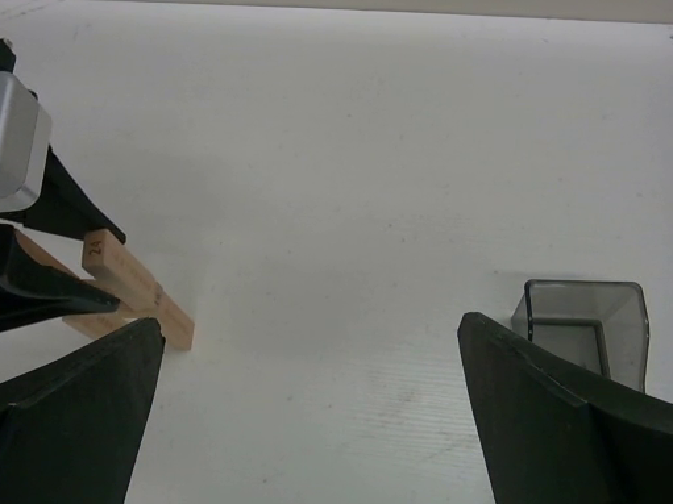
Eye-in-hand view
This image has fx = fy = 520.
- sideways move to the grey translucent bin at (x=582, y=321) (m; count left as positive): -0.210
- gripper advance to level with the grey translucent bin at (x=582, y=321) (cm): 14.5
